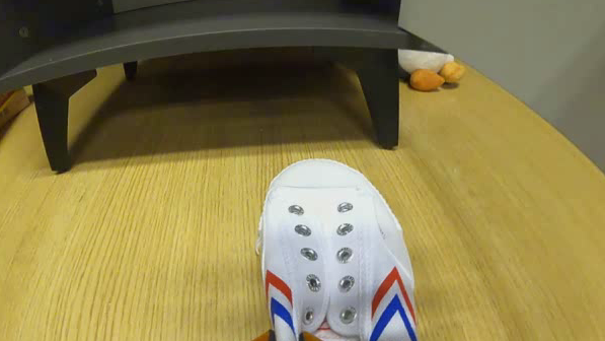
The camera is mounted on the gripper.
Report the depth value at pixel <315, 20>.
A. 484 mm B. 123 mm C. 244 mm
C.

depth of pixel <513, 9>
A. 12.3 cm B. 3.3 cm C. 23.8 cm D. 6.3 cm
A.

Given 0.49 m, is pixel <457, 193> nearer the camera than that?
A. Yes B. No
A.

